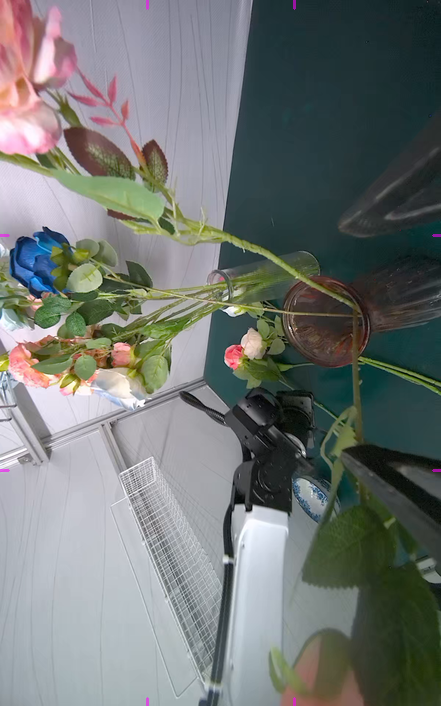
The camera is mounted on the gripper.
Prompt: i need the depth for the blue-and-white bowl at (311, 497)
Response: approx. 25.1 inches

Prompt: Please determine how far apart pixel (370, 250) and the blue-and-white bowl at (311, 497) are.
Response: approx. 23.4 inches

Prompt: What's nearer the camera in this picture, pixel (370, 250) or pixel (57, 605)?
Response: pixel (370, 250)

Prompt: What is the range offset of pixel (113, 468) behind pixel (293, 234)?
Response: approx. 11.6 inches

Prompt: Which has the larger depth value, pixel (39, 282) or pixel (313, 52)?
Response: pixel (313, 52)

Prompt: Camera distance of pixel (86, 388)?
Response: approx. 14.6 inches

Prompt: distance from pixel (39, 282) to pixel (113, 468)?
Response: approx. 29.2 inches

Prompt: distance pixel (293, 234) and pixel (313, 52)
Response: approx. 10.6 inches

